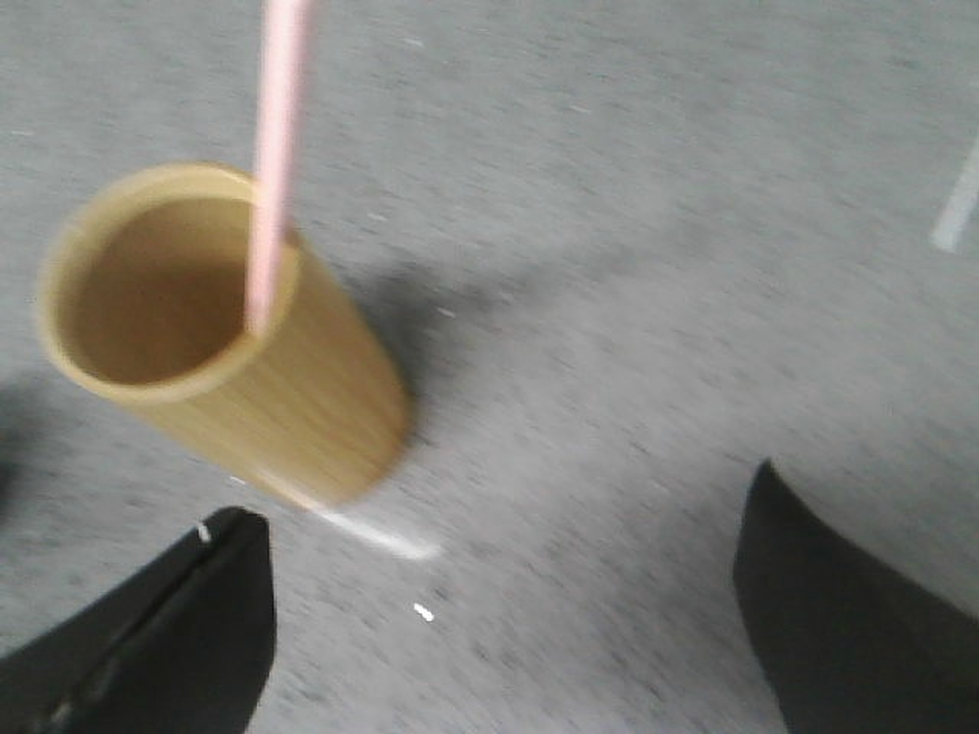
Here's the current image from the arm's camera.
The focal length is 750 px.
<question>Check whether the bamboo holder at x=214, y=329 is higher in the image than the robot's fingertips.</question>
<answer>Yes.</answer>
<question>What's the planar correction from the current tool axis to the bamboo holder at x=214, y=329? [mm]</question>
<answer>It's 110 mm to the left and 26 mm down in the gripper's frame.</answer>
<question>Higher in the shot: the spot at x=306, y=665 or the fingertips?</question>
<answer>The fingertips are higher in the shot.</answer>
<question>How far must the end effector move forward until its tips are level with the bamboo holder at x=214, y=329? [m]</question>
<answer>It's 0.182 m.</answer>
